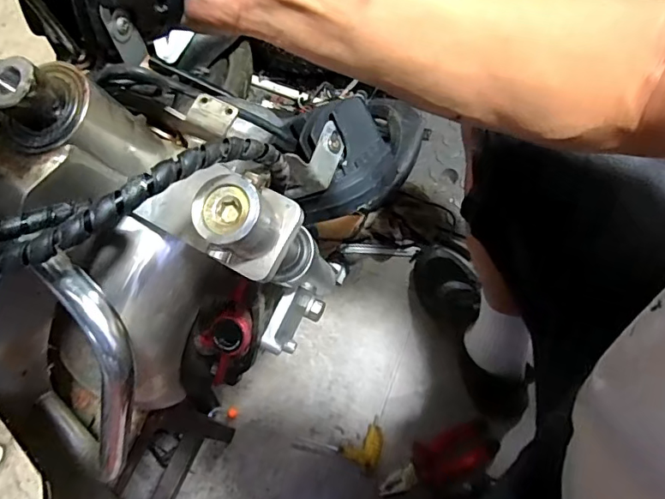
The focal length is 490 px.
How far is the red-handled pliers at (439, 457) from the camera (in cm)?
73.8
